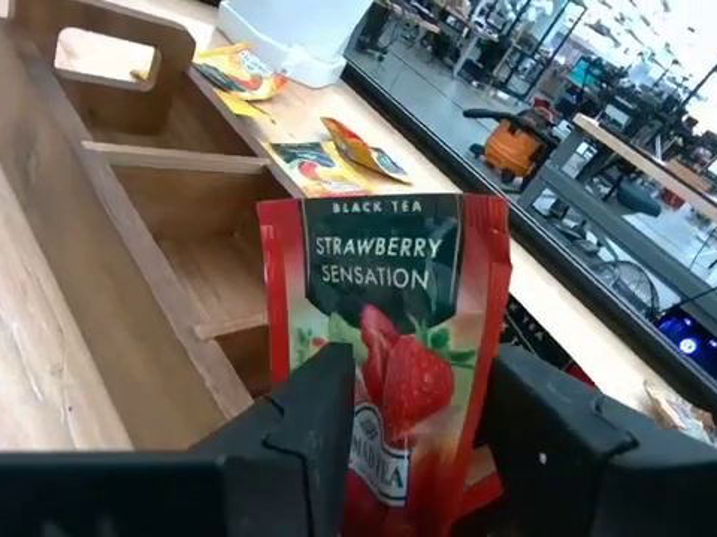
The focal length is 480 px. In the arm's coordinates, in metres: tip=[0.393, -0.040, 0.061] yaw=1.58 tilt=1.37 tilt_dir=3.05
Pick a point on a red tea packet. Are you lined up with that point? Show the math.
Red tea packet: at (389, 263)
Going straight down, the gripper lands at: (299, 513)
Offset right in the picture ≈ -0.018 m, ignoring height (the point only appears right of the landing spot because of the viewpoint)
Offset up in the picture ≈ -0.004 m
Picture right, in the arm's axes = (cos(yaw), sin(yaw)) = (cos(1.58), sin(1.58)) = (-0.009, 1.000)
Picture up, in the arm's axes = (-sin(yaw), cos(yaw)) = (-1.000, -0.009)
Move = offset right × picture right + offset up × picture up = -0.018 × (-0.009, 1.000) + (-0.004) × (-1.000, -0.009) = (0.004, -0.018) m
Target = tip + move = (0.393, -0.040) + (0.004, -0.018) = (0.397, -0.058) m
Length of the move = √(0.004² + (-0.018)²) = 0.018 m
Lined up (within 0.02 m)? 0.018 < 0.02, so yes
